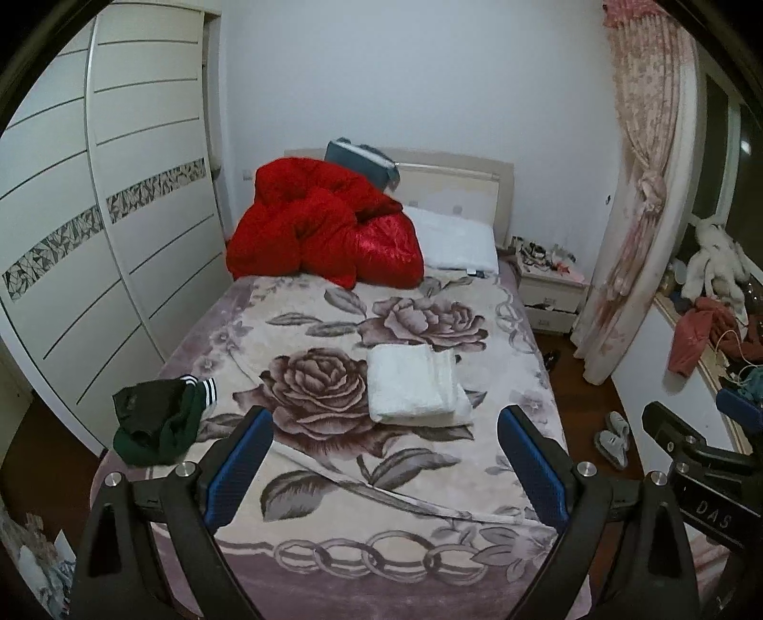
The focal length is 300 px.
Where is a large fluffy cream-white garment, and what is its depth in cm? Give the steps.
Location: (414, 388)
Opposite edges: (367, 385), (459, 385)
Apparent span = 459 − 367 = 92 px
Physical span ≈ 25.3 cm
Distance = focal length × physical span / apparent span = 300 × 25.3 / 92 = 82.5 cm
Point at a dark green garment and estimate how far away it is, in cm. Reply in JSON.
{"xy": [157, 429], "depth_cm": 58.3}
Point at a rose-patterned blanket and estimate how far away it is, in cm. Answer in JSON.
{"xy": [358, 517], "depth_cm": 58.7}
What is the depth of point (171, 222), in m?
1.384
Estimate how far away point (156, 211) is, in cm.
123.6
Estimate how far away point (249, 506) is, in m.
0.586
